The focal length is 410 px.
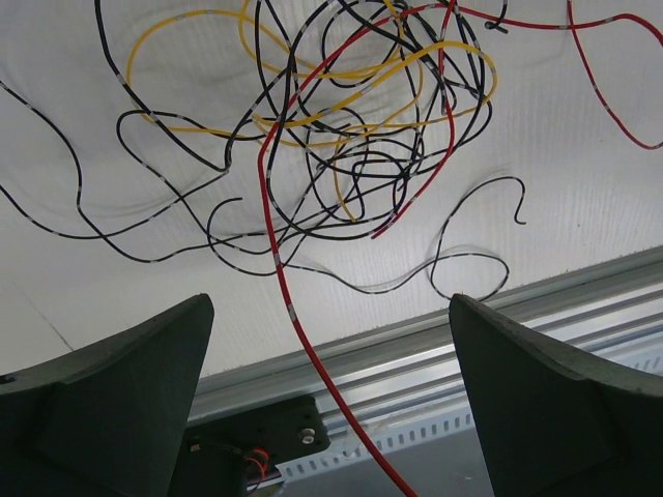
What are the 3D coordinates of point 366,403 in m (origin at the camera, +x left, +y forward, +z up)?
(-0.039, 0.348, -0.127)

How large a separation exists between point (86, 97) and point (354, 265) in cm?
17.5

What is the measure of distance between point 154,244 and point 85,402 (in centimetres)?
17.6

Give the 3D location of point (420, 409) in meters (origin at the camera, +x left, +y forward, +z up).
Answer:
(-0.090, 0.363, -0.139)

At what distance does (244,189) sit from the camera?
22.7 centimetres

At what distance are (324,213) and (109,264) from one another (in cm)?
13.2

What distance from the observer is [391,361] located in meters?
0.327

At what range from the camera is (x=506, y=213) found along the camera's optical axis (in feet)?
0.861

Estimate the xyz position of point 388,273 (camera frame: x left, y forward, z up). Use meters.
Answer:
(-0.046, 0.276, -0.011)

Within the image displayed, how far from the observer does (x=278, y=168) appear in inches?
8.76

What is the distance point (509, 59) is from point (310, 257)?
0.159 meters

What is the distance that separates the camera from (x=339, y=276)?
0.272 meters

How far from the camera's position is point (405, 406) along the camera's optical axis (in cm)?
35.9

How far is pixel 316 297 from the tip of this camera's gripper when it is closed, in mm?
130

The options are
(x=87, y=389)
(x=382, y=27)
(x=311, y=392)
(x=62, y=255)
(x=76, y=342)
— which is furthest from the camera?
(x=311, y=392)

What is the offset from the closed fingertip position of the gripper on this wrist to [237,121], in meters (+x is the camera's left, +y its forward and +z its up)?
(0.041, 0.056, 0.087)

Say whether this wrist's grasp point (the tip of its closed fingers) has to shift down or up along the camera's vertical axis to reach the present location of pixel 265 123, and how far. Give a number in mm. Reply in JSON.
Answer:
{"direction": "up", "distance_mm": 87}

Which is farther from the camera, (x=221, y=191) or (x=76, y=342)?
(x=76, y=342)

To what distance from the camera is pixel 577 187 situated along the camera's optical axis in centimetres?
25.9

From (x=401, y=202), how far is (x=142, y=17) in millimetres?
163

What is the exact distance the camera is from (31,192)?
0.209 meters

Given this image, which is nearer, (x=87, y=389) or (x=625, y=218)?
(x=87, y=389)

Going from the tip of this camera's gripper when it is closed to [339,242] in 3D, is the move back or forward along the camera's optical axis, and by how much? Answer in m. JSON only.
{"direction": "forward", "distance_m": 0.107}

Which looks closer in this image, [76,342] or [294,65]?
[294,65]

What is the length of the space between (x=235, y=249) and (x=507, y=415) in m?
0.186

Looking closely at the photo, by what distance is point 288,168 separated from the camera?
22.3cm

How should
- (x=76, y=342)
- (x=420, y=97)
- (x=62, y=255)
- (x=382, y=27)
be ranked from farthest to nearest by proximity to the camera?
(x=76, y=342)
(x=62, y=255)
(x=420, y=97)
(x=382, y=27)
